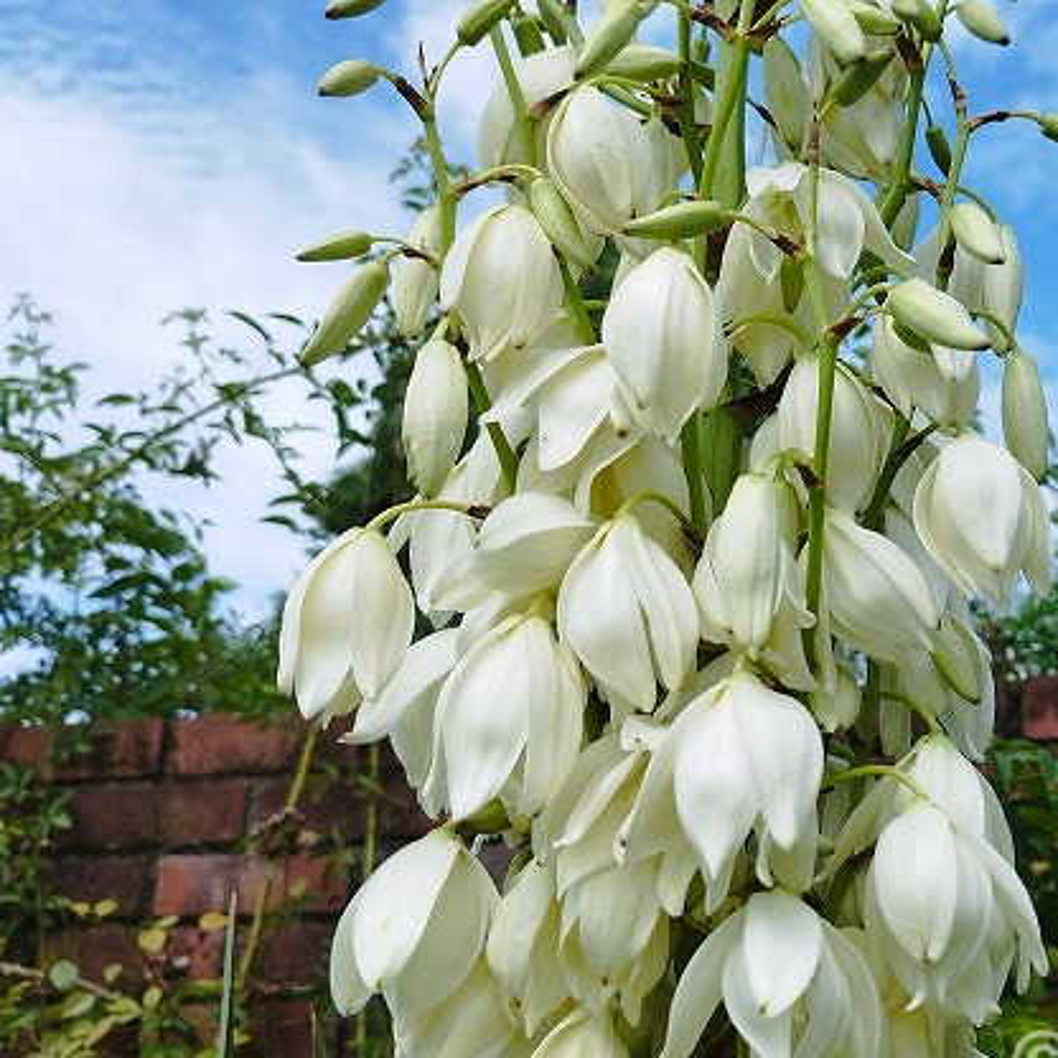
- Measure longest side of the green flower bud at x=1026, y=413. Use cm.
- 3.3 centimetres
- Jaw opening for the green flower bud at x=1026, y=413 in cm?
- 1.2 centimetres
- What width must the gripper clear to close on the white yucca flower at x=344, y=626 in cm?
- 3.1 centimetres
